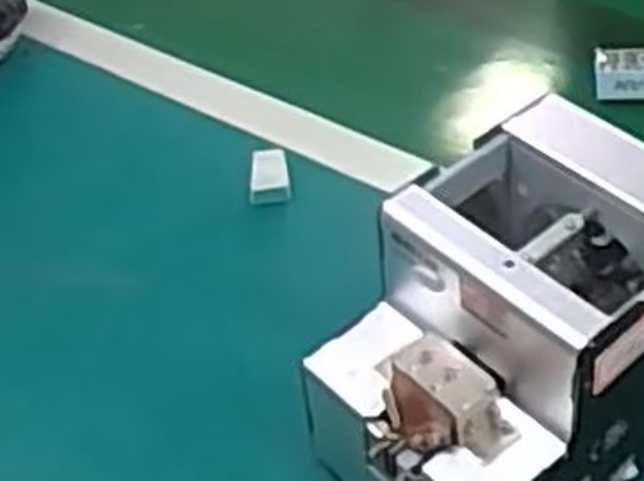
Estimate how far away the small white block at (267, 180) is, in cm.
78.6
